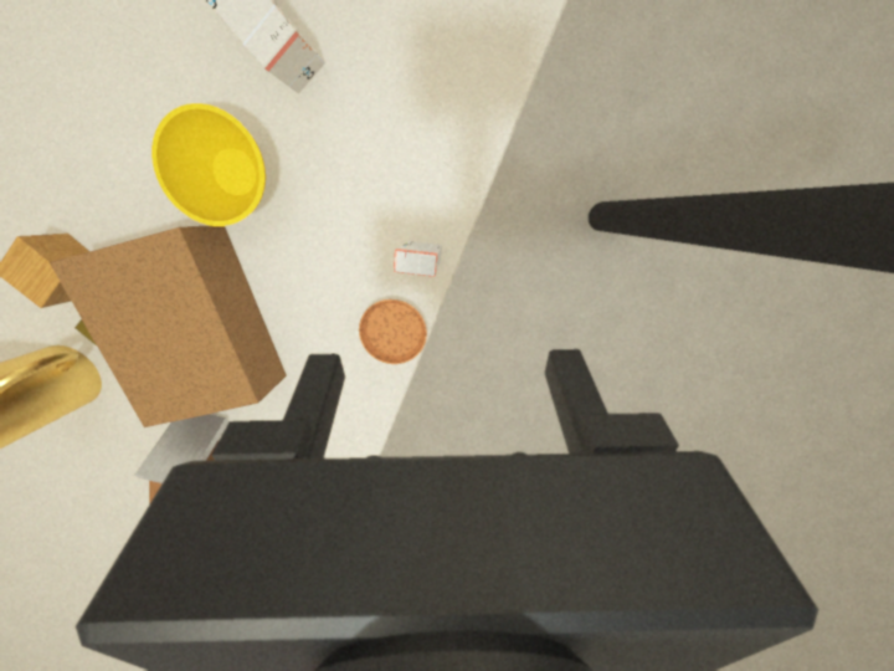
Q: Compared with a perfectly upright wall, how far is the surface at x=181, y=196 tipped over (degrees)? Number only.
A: 24
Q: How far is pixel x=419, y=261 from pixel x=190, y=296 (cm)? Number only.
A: 19.9
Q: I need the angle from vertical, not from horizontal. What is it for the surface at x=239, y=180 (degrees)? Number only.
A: 90
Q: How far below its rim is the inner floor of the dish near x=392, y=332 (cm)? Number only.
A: 0.9
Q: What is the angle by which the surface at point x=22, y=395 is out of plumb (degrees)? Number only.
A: 0
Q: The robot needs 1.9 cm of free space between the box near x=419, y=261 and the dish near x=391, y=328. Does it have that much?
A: yes
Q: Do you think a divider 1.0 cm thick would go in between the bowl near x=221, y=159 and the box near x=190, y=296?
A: no
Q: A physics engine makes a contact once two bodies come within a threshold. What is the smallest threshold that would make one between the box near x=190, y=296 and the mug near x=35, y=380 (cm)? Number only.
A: 5.2
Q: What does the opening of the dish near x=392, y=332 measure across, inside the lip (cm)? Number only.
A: 6.5
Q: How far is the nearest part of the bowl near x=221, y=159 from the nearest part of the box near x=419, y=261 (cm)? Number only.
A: 11.9
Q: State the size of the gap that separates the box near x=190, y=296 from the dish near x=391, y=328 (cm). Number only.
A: 9.4
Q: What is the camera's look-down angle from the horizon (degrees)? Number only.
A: 71
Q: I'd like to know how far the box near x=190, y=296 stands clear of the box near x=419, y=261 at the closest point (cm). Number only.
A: 16.1
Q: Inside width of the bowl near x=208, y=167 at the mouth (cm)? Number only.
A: 8.2
